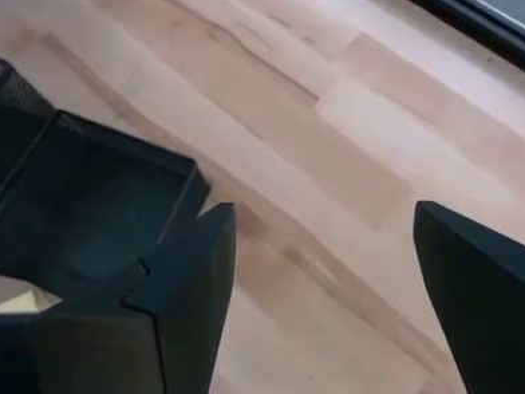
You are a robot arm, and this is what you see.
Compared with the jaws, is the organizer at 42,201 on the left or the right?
left
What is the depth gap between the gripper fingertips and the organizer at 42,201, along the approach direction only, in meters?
0.166
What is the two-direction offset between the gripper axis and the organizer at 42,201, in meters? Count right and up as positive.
[-0.181, -0.080]
